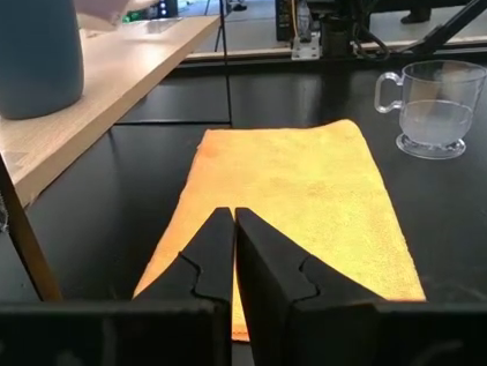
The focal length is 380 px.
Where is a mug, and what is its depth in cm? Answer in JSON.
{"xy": [441, 83], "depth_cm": 35.5}
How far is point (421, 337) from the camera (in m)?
0.04
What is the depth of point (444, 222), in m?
0.30
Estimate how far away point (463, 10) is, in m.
0.59
